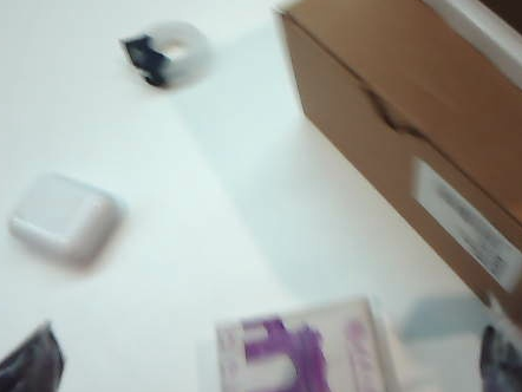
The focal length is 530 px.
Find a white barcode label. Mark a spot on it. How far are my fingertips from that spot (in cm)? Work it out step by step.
Where the fingertips would meet: pixel (268, 348), depth ≈ 9.5 cm
White barcode label: pixel (458, 217), depth ≈ 23.7 cm
Ahead = object depth − fingertip depth = 23.7 − 9.5 = 14.2 cm
Right of the fingertips ≈ 7.0 cm
Down from the fingertips ≈ -0.1 cm
Straight-line distance = √(ahead² + right² + down²) = √(14.2² + 7.0² + (-0.1)²) = 15.8 cm
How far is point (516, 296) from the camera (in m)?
0.242
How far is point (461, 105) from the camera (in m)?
0.229
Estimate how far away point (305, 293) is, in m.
0.285
